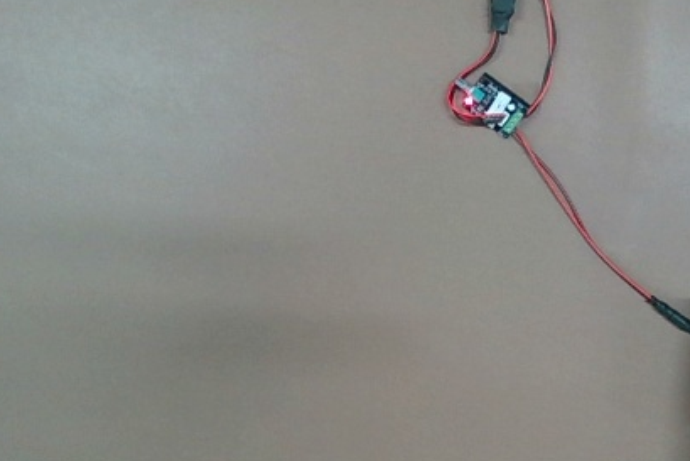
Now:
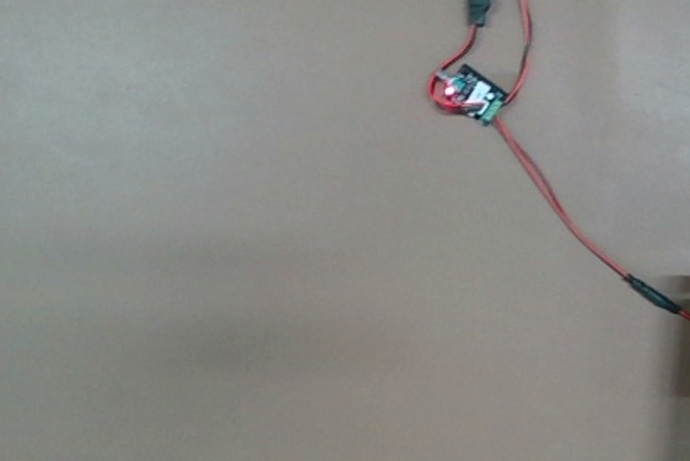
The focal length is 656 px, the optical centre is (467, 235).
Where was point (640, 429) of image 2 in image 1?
[660, 457]
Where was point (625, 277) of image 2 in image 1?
[648, 299]
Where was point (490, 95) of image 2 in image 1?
[511, 106]
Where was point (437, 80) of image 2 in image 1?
[456, 89]
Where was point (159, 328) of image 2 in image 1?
[161, 341]
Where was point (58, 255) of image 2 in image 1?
[57, 264]
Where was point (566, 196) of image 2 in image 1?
[588, 213]
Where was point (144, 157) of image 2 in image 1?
[148, 164]
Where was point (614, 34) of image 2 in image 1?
[643, 44]
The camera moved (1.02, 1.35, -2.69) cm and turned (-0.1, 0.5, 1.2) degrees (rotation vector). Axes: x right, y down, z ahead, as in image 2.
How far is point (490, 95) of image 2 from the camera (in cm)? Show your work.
Same point in image 1: (511, 106)
Lens distortion: small
Without the rotation = (511, 106) rotated by (0.1, -0.5, -1.2) degrees = (503, 104)
Shift in x = 503 − 490 = 13 px
Pixels from centre = 503 − 467 = 36 px
Depth = (focal length × move right − pixels from centre × move ahead) / shift = (656 × 1.02 − 36 × (-2.69)) / 13 = (669.12 − (-96.84)) / 13 = 765.96 / 13 = 58.9 cm
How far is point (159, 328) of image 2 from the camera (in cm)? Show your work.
Same point in image 1: (161, 341)
Lens distortion: small
Without the rotation = (161, 341) rotated by (0.1, -0.5, -1.2) degrees = (156, 347)
Shift in y = 347 − 328 = 19 px
Pixels from centre = 347 − 235 = 112 px
Depth = (focal length × move down − pixels from centre × move ahead) / shift = (656 × 1.35 − 112 × (-2.69)) / 19 = (885.6 − (-301.28)) / 19 = 1186.88 / 19 = 62.5 cm
